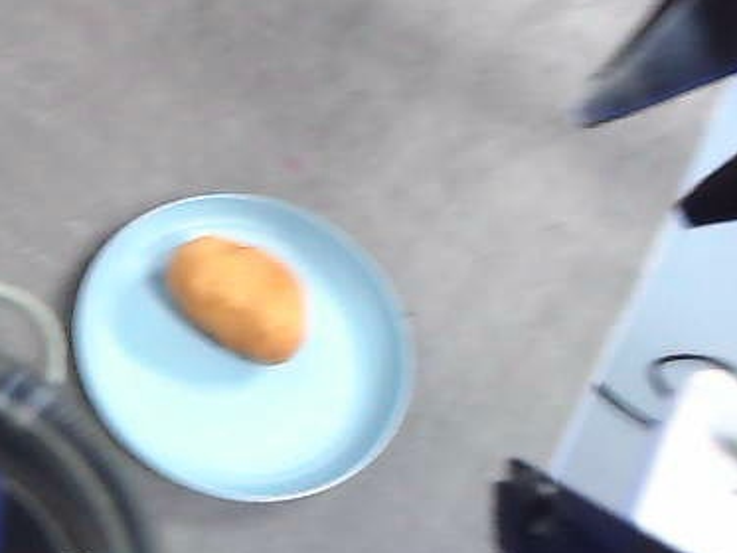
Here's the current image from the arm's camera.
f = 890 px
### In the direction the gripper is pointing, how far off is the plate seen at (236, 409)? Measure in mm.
355 mm

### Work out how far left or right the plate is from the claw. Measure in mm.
Left 8 mm

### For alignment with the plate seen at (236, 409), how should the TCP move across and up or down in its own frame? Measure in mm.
Left 8 mm; down 165 mm

